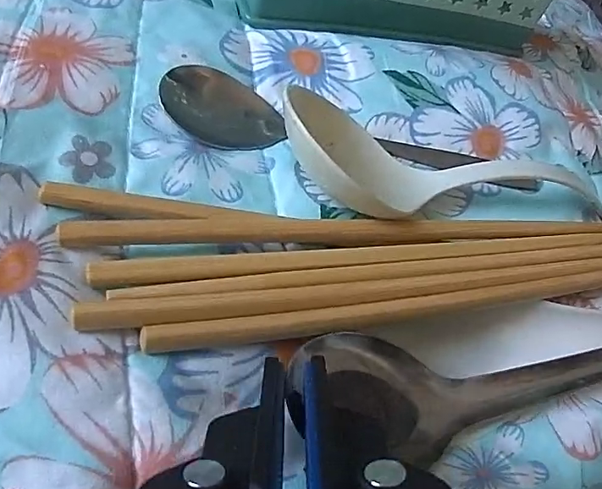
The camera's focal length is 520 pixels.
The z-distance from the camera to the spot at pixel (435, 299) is 15.3 cm.
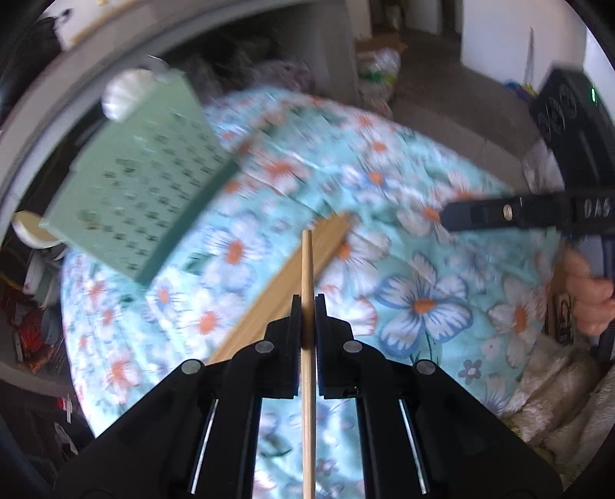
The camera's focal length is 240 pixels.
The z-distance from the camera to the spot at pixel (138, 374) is 15.4 cm.
